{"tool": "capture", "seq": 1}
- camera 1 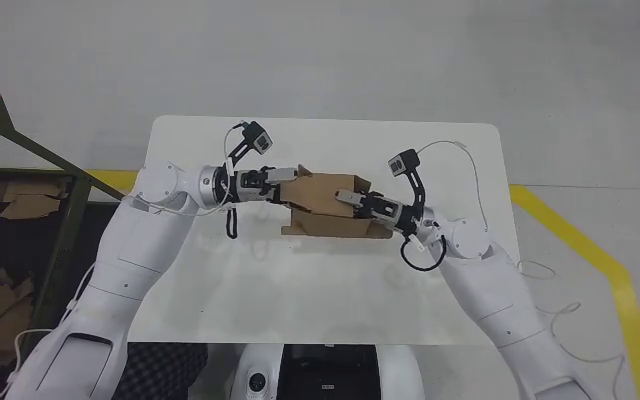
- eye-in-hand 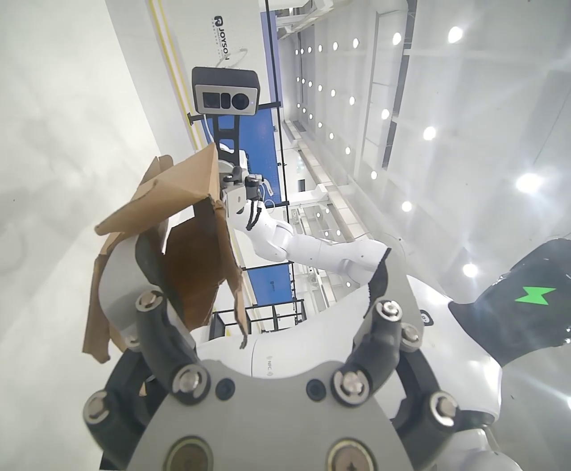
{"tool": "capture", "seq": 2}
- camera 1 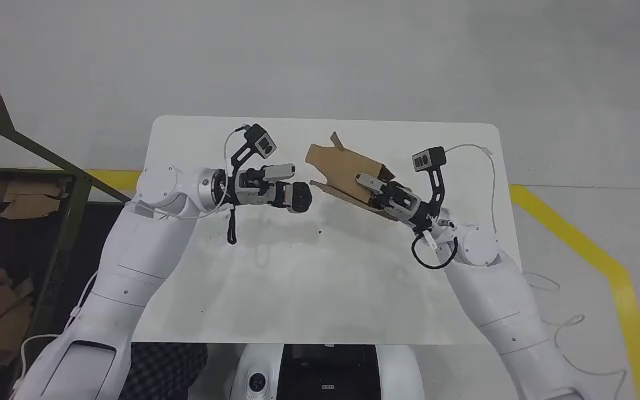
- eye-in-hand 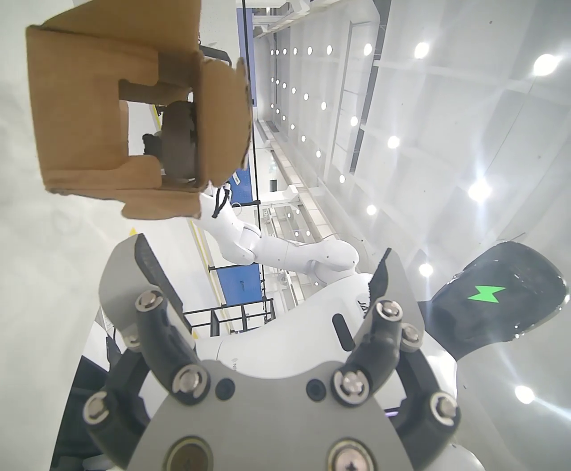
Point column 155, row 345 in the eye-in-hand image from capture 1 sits 0.07 meters from the camera.
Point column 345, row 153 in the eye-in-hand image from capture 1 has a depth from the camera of 6.23 meters.
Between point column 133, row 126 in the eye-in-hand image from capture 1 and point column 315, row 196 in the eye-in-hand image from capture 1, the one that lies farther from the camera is point column 315, row 196 in the eye-in-hand image from capture 1.
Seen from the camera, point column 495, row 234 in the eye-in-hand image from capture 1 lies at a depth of 3.18 meters.
